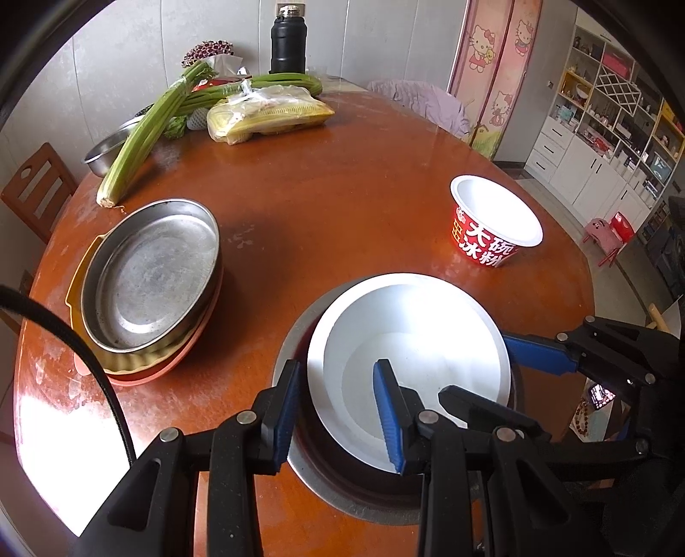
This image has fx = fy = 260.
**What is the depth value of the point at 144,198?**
28 cm.

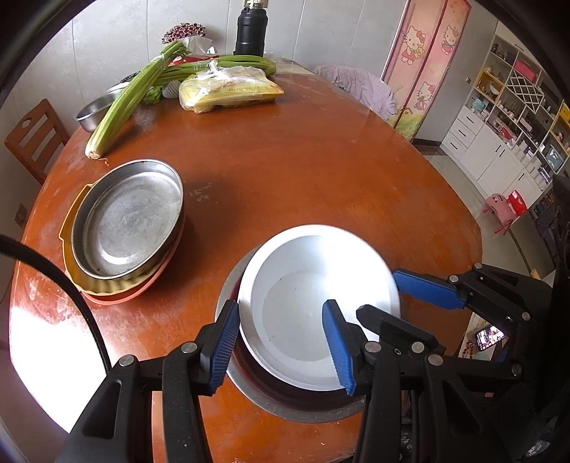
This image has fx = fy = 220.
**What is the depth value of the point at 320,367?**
13 cm.

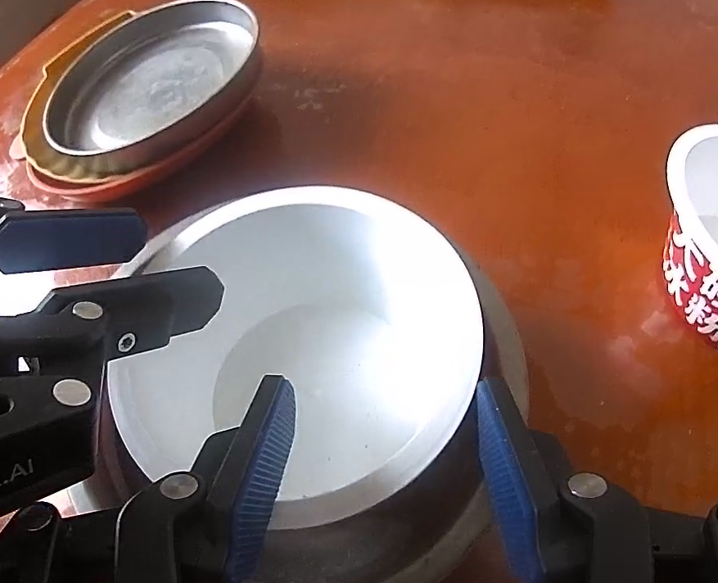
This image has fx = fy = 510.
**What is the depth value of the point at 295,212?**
16 cm.

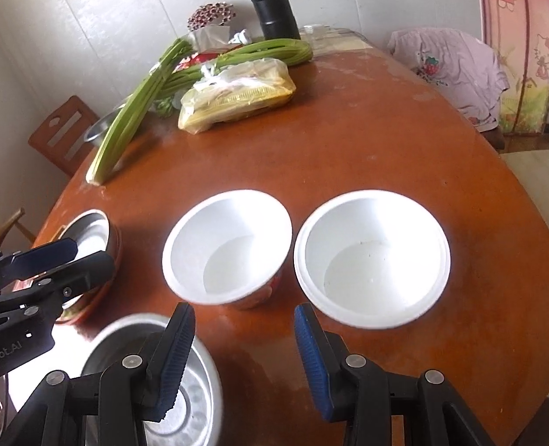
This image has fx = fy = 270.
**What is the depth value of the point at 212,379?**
15 cm.

